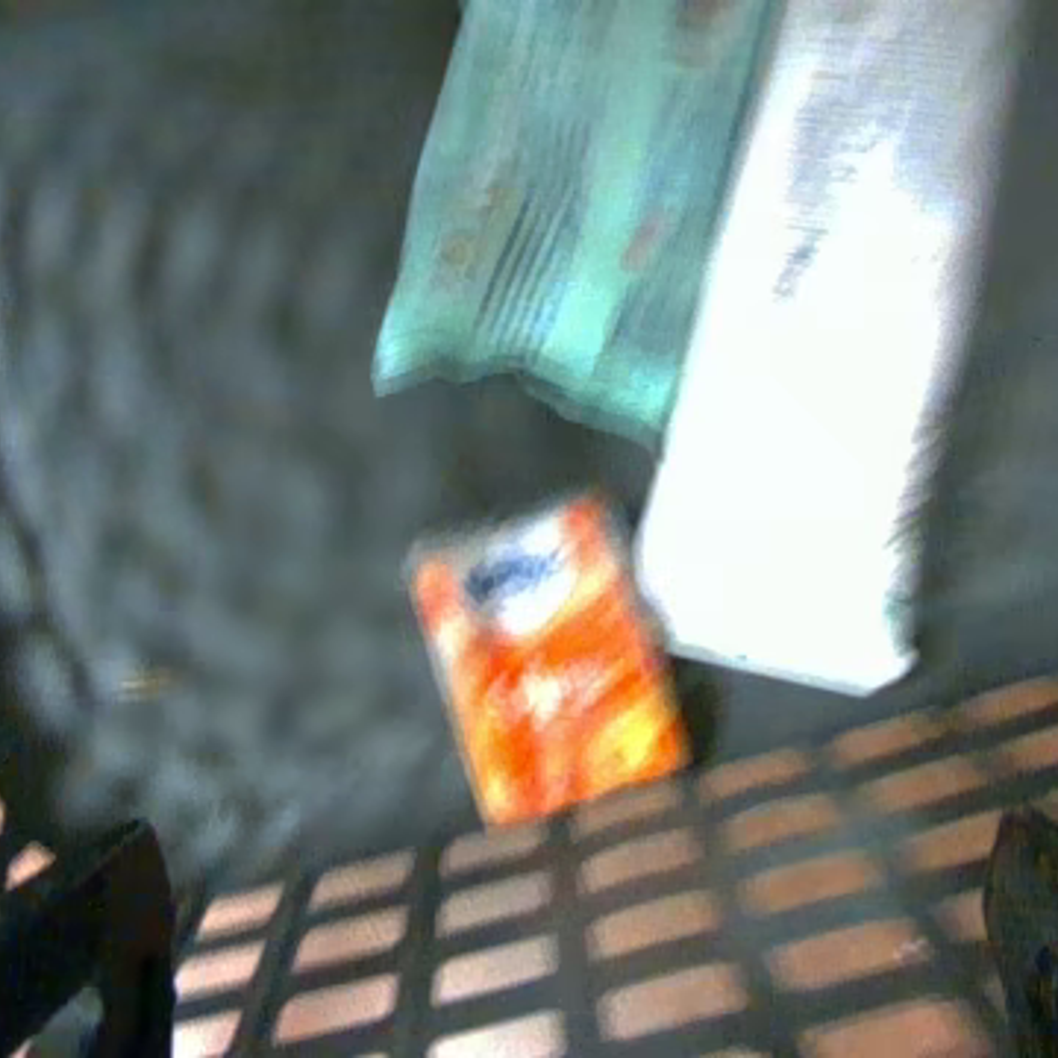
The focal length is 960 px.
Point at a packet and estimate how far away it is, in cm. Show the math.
Pixel: (545, 659)
Opposite edges: (504, 523), (589, 798)
Size in the image = sqrt((589 - 504)^2 + (798 - 523)^2) = 288 px
Real size: about 7.1 cm
Distance from the camera = focal length * real size / size in the image = 960 * 7.1 / 288 = 23.7 cm
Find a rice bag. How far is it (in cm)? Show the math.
Pixel: (592, 104)
Opposite edges: (424, 159), (712, 231)
Size in the image = sqrt((712 - 424)^2 + (231 - 159)^2) = 297 px
Real size: about 6.8 cm
Distance from the camera = focal length * real size / size in the image = 960 * 6.8 / 297 = 22.0 cm
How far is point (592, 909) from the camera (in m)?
0.208
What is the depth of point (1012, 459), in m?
0.256
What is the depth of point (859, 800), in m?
0.223
